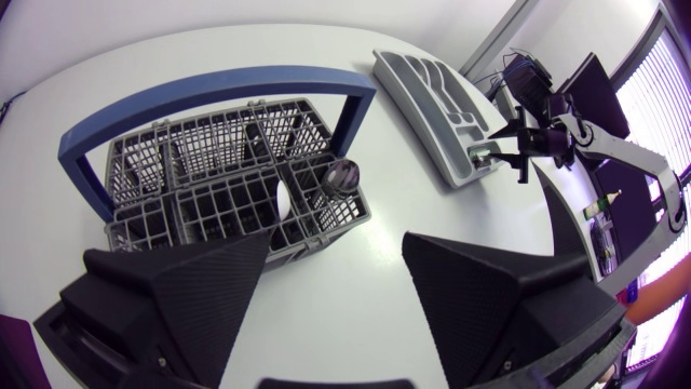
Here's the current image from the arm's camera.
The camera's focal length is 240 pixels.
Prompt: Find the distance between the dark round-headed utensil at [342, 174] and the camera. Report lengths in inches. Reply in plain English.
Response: The z-distance from the camera to the dark round-headed utensil at [342, 174] is 8.1 inches.

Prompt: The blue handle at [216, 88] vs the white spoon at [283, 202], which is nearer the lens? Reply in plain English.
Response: Of the blue handle at [216, 88] and the white spoon at [283, 202], the lower depth value goes to the blue handle.

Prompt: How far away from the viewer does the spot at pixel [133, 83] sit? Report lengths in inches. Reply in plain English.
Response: Measured from the camera, the spot at pixel [133, 83] is 12.5 inches away.

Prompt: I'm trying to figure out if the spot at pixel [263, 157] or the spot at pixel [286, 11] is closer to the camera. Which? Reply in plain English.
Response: Of the spot at pixel [263, 157] and the spot at pixel [286, 11], nearest the camera position is the spot at pixel [263, 157].

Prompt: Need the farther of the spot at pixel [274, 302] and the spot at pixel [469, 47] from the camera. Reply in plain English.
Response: Of the two, the spot at pixel [274, 302] and the spot at pixel [469, 47], the farther is the spot at pixel [469, 47].

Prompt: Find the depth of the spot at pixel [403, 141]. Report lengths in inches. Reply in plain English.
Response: The distance from the camera to the spot at pixel [403, 141] is 18.3 inches.

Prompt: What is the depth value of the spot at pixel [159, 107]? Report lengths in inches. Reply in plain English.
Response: Along the camera's viewing axis, the spot at pixel [159, 107] is 3.5 inches out.

